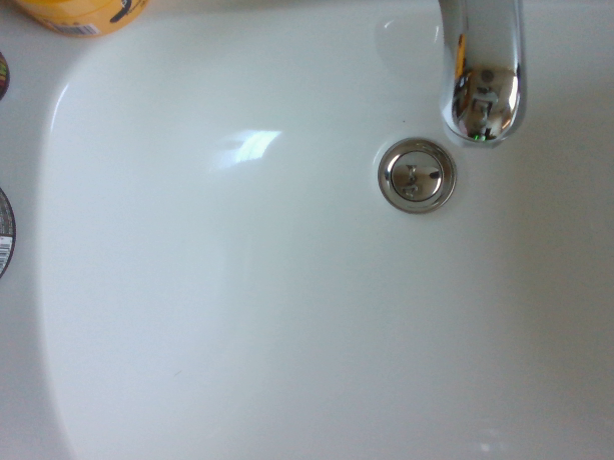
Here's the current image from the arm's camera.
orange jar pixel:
(79, 8)
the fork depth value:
fork not found
